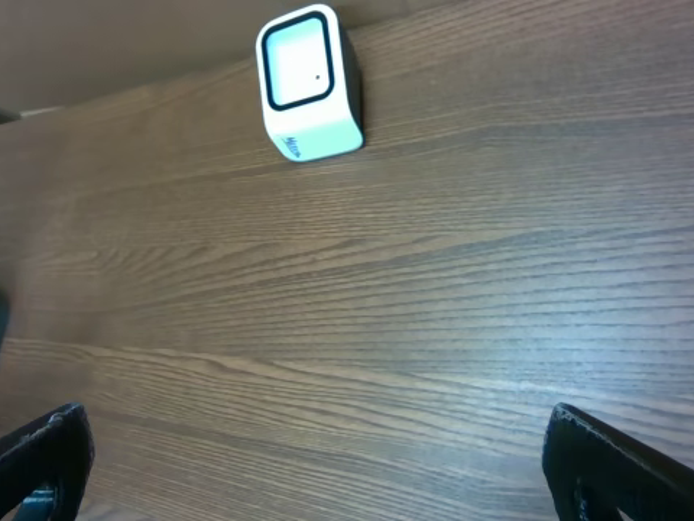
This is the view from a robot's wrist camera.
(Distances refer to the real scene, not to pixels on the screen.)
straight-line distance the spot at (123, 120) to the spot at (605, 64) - 599 mm.
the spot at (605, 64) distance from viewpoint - 408 mm.
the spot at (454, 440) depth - 367 mm.
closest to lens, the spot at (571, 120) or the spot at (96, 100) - The spot at (571, 120).
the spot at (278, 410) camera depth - 431 mm.
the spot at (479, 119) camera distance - 438 mm.
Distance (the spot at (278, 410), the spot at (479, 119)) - 326 mm.
